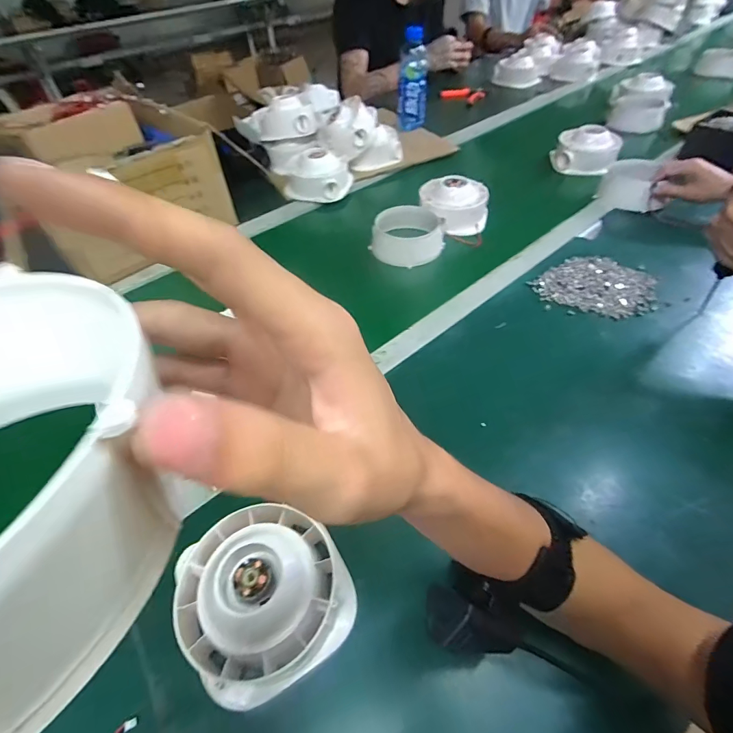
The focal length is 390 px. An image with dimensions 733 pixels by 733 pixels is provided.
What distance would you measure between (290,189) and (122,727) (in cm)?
84.5

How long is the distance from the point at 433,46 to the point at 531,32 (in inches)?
23.24

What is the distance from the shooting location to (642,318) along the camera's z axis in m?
0.554

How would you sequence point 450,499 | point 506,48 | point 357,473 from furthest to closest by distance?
point 506,48, point 450,499, point 357,473

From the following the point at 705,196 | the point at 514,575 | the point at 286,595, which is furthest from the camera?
the point at 705,196

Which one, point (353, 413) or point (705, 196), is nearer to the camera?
point (353, 413)

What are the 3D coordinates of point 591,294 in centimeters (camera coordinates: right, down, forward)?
(33.6, -10.8, 58.1)

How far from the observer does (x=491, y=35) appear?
1.549 metres

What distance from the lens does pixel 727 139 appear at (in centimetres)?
77.6

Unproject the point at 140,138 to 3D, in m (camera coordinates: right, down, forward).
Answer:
(-0.417, -0.422, 0.719)

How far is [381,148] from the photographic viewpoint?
0.867 metres

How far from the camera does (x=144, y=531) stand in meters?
0.088

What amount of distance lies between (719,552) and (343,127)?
91.2cm

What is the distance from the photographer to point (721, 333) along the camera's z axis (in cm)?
52.8

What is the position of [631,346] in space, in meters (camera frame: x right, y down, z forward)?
(0.365, -0.028, 0.536)

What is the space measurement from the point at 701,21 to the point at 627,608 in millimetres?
2375

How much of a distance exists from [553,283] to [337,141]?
0.557 metres

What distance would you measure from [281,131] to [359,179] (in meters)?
0.202

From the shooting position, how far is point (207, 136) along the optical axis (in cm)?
65.4

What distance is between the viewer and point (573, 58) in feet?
3.977

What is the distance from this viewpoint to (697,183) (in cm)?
65.6

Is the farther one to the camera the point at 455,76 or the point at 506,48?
the point at 506,48

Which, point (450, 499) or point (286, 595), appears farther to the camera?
point (286, 595)
